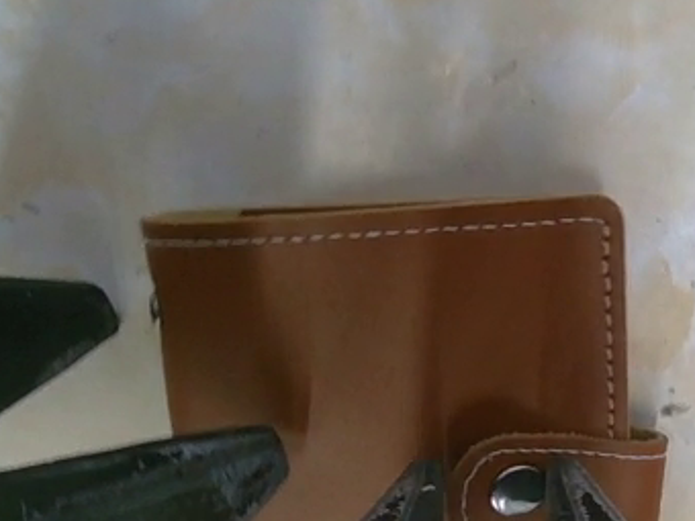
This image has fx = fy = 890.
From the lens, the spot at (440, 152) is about 15 centimetres away.
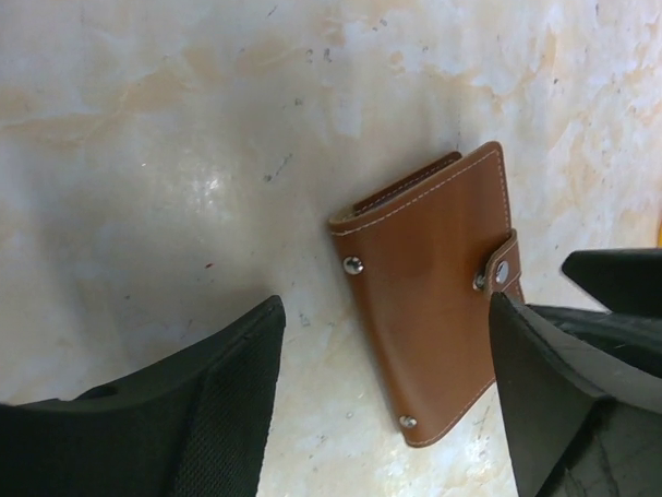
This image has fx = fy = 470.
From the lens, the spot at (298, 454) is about 17 centimetres away.
